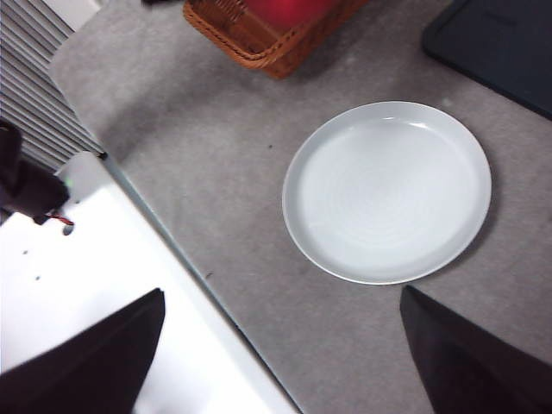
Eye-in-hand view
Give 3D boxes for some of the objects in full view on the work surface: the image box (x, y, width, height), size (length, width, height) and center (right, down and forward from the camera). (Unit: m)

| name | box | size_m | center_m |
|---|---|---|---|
| white plate | [283, 102, 209, 183] | [0.180, 0.179, 0.015] | [0.097, -0.017, 0.367] |

